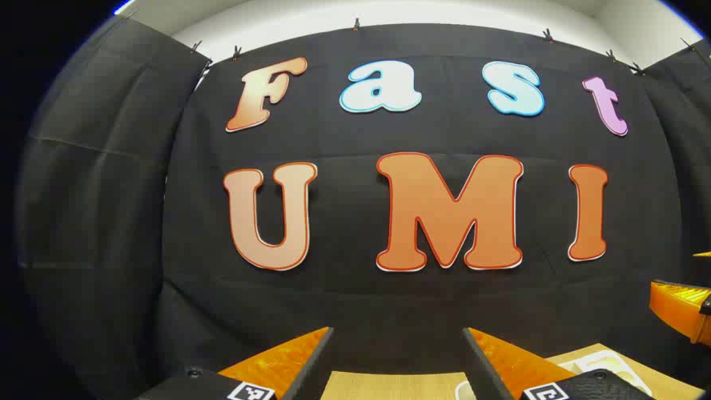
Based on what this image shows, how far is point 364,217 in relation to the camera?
0.646 metres

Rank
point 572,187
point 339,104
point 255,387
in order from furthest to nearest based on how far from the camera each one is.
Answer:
point 339,104, point 572,187, point 255,387

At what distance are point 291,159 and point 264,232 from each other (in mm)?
252

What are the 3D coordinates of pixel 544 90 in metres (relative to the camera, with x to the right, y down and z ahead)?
(0.554, -0.406, 0.561)

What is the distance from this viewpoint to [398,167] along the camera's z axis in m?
0.633

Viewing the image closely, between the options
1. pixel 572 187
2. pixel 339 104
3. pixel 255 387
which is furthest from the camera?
pixel 339 104

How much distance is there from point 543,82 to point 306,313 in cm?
107.4

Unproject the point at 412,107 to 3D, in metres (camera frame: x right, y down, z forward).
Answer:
(0.153, -0.303, 0.674)

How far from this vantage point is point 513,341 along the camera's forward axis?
0.512m

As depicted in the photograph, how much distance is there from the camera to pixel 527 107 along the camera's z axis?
1.884ft

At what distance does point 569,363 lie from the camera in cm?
27.0

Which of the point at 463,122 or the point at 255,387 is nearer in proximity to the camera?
the point at 255,387

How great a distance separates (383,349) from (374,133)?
0.682m

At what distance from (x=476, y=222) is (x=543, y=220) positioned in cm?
18.5

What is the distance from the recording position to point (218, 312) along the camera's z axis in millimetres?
731

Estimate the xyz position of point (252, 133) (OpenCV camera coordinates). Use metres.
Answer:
(-0.338, -0.248, 0.766)

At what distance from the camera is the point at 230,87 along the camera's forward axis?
849 millimetres

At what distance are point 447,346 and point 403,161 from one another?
1.943 ft

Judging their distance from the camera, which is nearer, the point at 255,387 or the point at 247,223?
the point at 255,387

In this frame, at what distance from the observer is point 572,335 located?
1.489 ft

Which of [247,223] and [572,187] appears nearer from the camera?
[572,187]

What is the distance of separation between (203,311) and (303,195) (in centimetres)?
63.2

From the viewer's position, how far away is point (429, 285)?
59.5 cm
